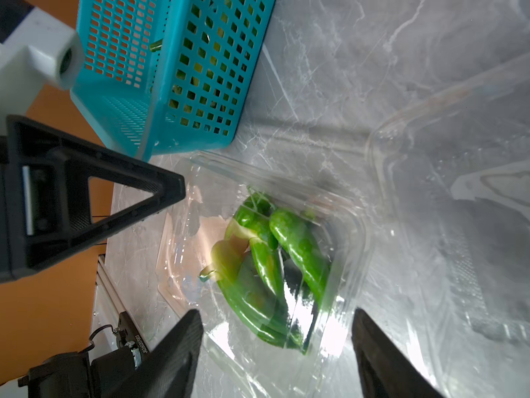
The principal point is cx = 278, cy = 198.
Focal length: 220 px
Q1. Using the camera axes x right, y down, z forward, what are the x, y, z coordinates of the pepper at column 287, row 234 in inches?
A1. (0.4, 1.2, 7.3)

